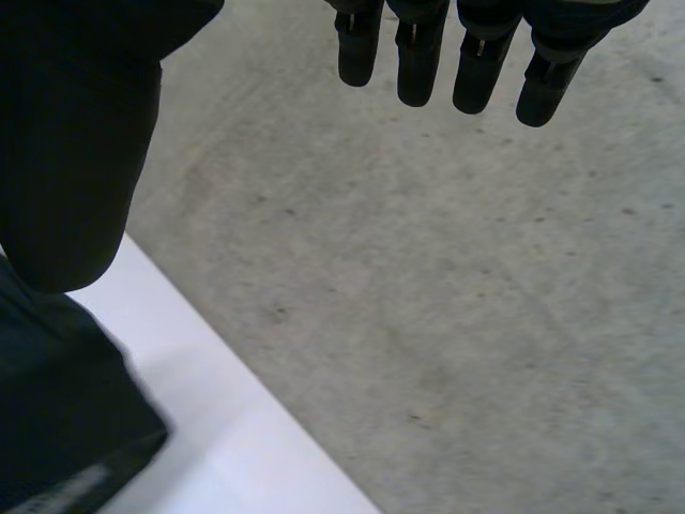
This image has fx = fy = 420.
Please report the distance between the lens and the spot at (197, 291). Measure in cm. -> Roughly 51.8 cm
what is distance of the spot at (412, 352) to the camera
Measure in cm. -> Roughly 49.3 cm
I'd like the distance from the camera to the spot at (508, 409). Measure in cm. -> Roughly 48.3 cm
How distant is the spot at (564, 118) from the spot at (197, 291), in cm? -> Roughly 47.3 cm
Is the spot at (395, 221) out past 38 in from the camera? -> No
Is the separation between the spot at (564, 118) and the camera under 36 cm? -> No
